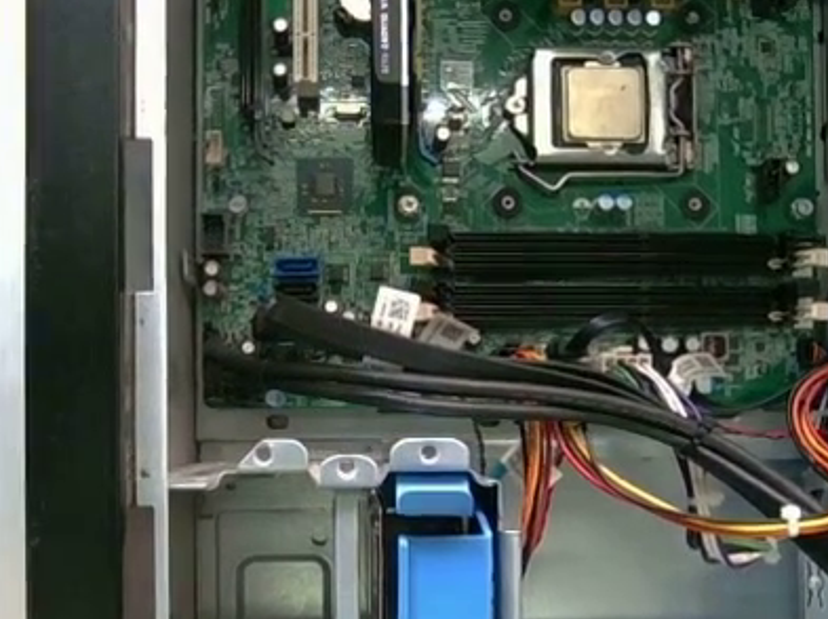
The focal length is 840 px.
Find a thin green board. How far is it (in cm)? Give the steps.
Pixel: (755, 64)
Edge pixels: (203, 126), (814, 126)
Span in the image = 814 - 203 = 611 px
True span ≈ 24.4 cm
Distance = focal length × true span / span in the image = 840 × 24.4 / 611 = 33.5 cm
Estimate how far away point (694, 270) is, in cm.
32.5
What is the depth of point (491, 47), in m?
0.329
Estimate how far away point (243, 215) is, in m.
0.323
